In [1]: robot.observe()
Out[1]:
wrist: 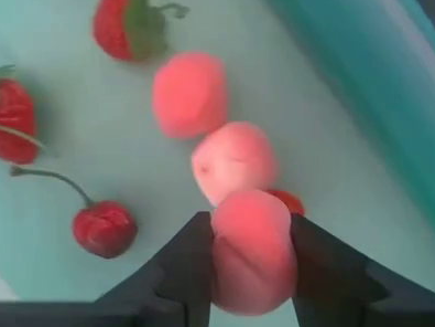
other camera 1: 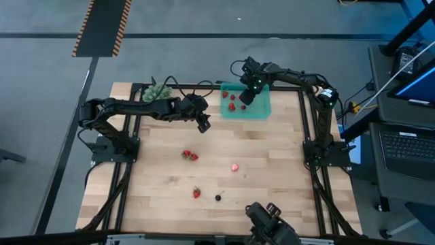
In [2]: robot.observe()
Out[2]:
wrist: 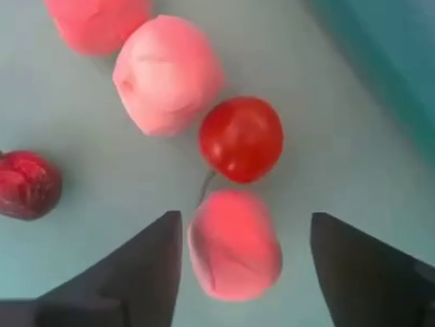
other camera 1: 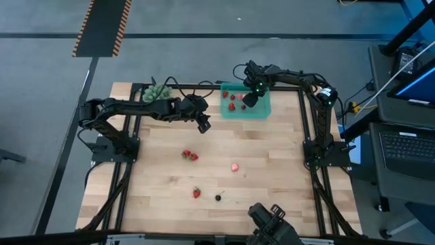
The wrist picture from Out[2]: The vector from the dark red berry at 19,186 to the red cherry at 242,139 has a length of 7.1 cm.
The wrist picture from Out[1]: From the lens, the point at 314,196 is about 15.0 cm away.
